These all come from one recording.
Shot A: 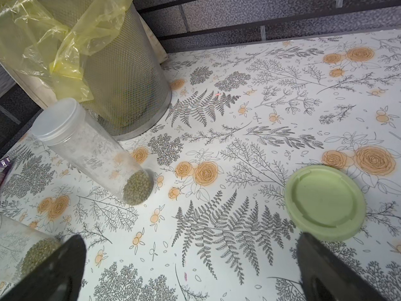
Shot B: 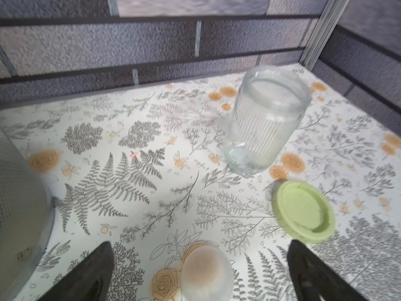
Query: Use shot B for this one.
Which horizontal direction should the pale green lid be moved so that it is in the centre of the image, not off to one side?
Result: left
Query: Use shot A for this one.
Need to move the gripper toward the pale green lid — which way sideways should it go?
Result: right
